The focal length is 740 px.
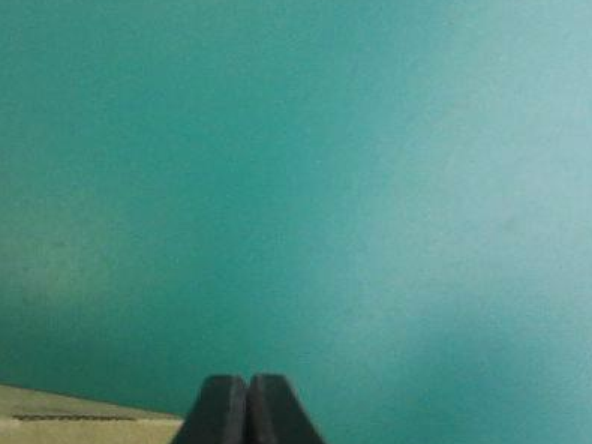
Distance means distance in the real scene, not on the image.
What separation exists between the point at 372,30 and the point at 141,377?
154 millimetres

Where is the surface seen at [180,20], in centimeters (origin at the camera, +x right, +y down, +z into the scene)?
(-4.6, -8.0, 29.2)

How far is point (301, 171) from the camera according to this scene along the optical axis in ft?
0.89

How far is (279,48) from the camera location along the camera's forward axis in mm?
280

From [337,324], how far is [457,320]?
1.59 inches

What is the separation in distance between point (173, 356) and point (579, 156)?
15.7 centimetres

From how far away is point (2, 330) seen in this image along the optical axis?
295mm

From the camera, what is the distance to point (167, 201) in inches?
11.17

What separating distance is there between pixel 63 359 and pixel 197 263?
0.07 metres

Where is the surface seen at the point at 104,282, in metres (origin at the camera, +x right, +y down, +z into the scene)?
(-0.075, 0.024, 0.286)

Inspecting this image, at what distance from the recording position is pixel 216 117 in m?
0.28

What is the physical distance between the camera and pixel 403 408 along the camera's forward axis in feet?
0.83

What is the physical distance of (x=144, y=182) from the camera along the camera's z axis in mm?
287

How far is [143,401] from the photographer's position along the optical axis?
10.89 inches

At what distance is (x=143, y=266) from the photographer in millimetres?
283

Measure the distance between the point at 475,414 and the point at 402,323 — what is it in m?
0.04

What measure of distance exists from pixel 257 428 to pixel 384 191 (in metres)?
0.17

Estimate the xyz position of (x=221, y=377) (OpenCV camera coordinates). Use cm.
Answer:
(-1.2, 2.5, 11.7)
